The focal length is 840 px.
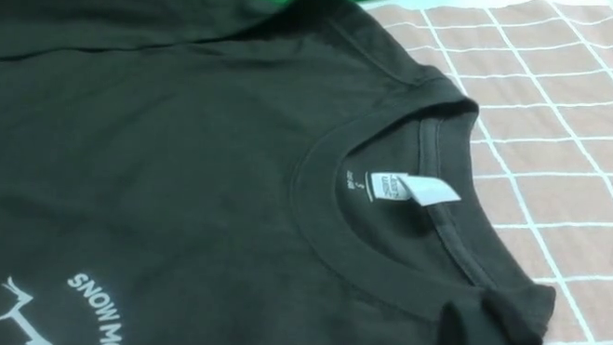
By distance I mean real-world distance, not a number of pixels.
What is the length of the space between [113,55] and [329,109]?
16.2cm

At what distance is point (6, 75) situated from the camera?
0.540m

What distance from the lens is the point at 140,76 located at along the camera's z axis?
0.545m

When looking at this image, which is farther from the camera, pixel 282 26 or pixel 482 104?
pixel 282 26

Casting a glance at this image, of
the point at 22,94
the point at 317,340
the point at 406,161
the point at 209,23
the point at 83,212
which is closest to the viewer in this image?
the point at 317,340

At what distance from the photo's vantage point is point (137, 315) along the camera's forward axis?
36.4cm

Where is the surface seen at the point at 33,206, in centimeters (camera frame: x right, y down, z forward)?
(-13.9, 1.8, 42.4)

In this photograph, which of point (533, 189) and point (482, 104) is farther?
point (482, 104)

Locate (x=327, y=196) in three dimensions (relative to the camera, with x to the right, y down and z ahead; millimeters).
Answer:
(11, 12, 438)

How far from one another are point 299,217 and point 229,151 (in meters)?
0.073

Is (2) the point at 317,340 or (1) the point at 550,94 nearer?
(2) the point at 317,340

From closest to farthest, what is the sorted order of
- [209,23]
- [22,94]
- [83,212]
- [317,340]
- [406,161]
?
[317,340] < [83,212] < [406,161] < [22,94] < [209,23]

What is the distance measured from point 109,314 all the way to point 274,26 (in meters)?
0.297

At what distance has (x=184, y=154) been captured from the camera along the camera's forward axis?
46.9 centimetres

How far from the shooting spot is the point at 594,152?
486mm

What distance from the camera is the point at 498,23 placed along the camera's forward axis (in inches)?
24.92

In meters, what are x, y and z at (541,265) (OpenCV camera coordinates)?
(0.110, 0.043, 0.404)

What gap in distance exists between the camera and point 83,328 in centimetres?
35.7

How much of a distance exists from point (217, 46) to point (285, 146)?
138 mm

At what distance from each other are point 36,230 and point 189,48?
0.212 meters

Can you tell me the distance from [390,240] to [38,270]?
0.544 ft

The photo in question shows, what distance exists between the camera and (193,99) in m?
0.523

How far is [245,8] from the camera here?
0.606 m
